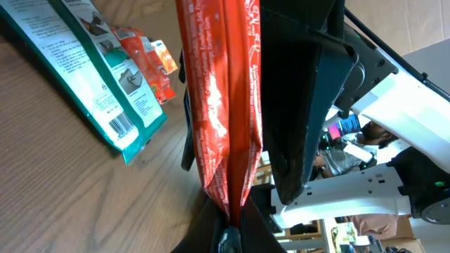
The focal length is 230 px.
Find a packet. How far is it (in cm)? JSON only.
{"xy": [138, 46], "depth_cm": 42.3}
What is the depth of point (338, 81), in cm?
10.5
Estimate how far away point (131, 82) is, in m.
0.38
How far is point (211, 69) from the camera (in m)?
0.07
